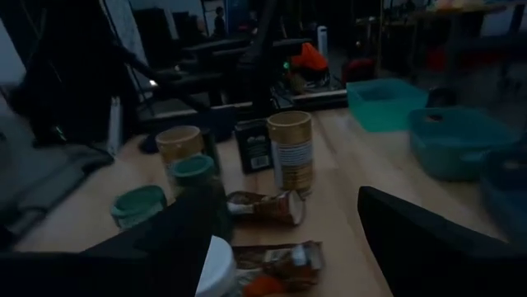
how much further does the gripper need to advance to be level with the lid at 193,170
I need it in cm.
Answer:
14.4 cm
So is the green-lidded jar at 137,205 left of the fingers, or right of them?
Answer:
left
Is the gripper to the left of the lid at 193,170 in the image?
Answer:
no
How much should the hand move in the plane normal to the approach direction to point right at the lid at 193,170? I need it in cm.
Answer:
left 8.2 cm and down 5.6 cm
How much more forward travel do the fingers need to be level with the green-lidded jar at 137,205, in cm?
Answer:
9.5 cm
